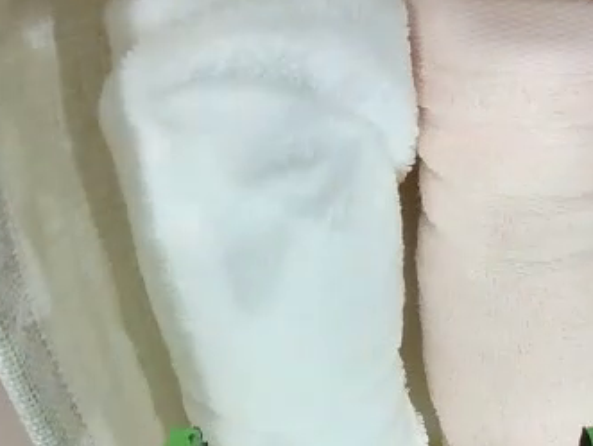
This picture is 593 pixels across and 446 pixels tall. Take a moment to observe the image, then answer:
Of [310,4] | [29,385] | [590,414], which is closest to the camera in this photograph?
[29,385]

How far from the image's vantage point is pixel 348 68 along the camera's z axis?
0.147 meters

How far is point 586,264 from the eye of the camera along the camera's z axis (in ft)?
0.561

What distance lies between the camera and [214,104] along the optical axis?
141 millimetres

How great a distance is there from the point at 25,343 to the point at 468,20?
0.414ft

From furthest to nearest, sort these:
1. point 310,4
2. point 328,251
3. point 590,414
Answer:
point 590,414
point 328,251
point 310,4

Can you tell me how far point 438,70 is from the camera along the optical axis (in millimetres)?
164

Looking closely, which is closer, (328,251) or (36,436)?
(36,436)

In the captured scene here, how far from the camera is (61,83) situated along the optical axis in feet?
0.521

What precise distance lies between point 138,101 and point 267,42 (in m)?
0.031

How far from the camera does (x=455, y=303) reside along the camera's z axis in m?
0.197

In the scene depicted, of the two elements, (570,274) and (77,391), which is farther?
(570,274)

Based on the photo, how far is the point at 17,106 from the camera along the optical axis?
0.427 ft

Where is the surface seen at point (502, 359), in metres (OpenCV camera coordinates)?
(0.065, 0.043, 0.198)

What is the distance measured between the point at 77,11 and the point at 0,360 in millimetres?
96

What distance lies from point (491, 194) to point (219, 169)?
73mm

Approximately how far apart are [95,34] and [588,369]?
0.600 ft

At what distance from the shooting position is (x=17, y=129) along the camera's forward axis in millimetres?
129

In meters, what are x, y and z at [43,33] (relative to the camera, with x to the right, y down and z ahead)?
(-0.062, -0.047, 0.147)

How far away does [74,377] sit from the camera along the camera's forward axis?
138mm

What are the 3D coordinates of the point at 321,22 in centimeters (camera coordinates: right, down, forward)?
(0.5, -4.5, 14.3)

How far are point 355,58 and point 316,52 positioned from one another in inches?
0.40
